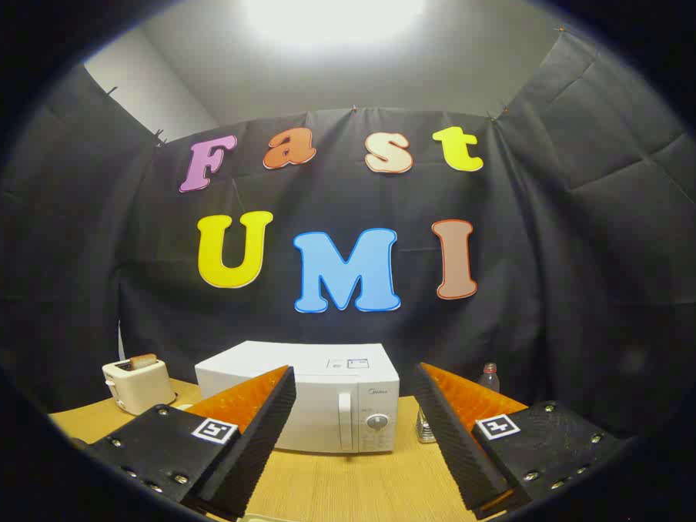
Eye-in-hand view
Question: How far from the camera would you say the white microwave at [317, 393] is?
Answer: Somewhere near 36.3cm.

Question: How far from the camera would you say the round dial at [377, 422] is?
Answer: Somewhere near 35.0cm.

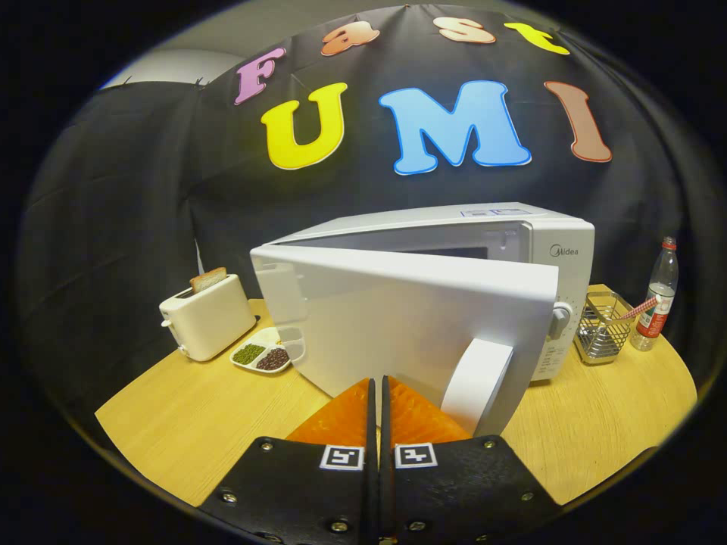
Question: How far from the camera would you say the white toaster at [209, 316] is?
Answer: Somewhere near 46.5cm.

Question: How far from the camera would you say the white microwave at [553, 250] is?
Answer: Somewhere near 17.0cm.

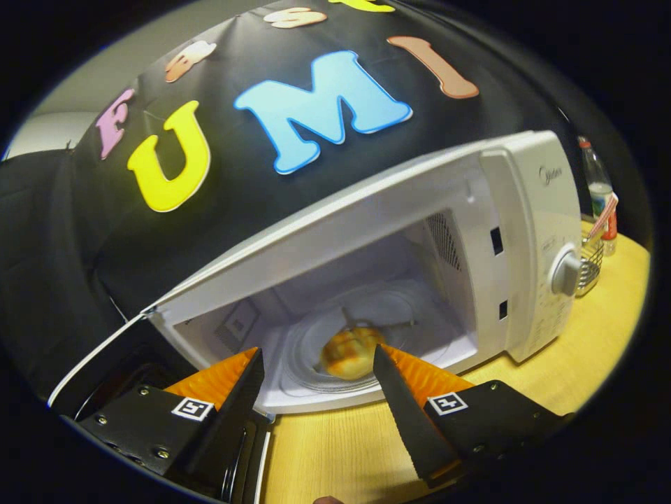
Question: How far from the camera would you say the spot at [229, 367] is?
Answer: Somewhere near 10.5cm.

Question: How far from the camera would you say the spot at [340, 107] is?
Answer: Somewhere near 40.1cm.

